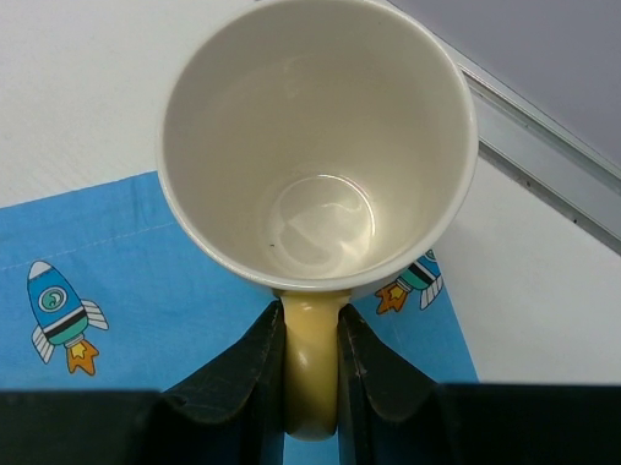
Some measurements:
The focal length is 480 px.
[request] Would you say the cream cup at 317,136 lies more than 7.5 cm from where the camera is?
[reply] Yes
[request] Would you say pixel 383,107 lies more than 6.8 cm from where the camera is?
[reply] Yes
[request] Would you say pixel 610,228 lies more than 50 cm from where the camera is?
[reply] No
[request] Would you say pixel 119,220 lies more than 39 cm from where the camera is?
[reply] No
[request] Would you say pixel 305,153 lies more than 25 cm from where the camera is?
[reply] No
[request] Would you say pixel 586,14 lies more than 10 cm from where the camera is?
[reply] Yes
